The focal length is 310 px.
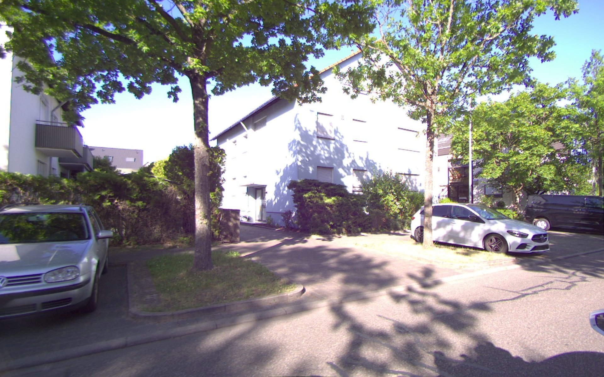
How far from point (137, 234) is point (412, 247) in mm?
8498

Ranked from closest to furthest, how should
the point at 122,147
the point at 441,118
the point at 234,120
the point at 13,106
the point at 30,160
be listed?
1. the point at 441,118
2. the point at 13,106
3. the point at 30,160
4. the point at 234,120
5. the point at 122,147

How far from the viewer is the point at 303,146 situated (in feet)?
51.7

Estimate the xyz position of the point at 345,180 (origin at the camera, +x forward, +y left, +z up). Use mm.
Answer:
(17120, -2296, 540)

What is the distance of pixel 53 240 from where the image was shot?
4479 millimetres

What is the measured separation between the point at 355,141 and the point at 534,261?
1079 centimetres

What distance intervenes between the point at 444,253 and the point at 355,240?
128 inches

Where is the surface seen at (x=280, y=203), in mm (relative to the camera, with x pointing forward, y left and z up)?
(16804, 1272, -650)

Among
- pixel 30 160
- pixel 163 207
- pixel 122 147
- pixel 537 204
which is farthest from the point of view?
pixel 122 147

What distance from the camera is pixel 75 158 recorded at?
726 inches

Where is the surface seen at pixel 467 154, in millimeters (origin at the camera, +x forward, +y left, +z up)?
(17998, -9484, 2053)

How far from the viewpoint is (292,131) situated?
15.8 meters

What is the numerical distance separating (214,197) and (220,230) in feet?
3.65

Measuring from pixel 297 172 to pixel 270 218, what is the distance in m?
3.41

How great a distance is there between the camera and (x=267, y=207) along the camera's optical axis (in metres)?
18.3

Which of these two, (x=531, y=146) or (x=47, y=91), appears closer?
(x=47, y=91)

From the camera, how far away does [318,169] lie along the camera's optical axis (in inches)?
642

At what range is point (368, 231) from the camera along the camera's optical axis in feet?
46.2

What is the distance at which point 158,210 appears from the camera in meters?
9.77

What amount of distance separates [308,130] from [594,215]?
1486cm

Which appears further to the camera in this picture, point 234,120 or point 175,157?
point 234,120

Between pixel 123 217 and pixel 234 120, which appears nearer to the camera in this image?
pixel 123 217

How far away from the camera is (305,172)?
1573 cm
